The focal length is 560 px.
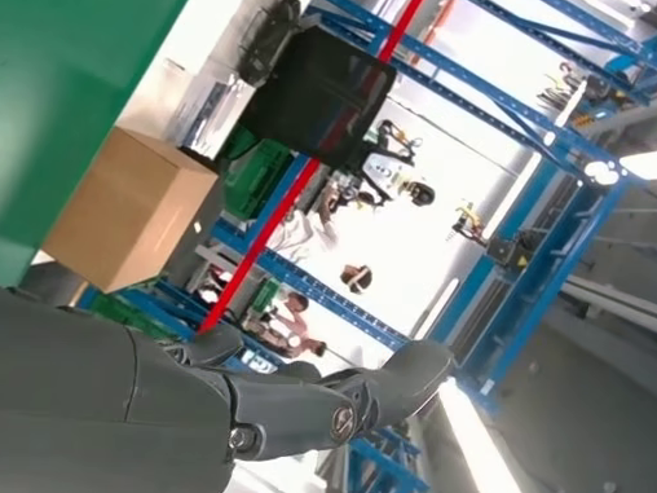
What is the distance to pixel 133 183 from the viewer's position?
2.495ft

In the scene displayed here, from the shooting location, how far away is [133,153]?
2.487ft

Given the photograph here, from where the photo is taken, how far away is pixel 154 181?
2.495 ft

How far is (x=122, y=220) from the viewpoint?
76.6cm
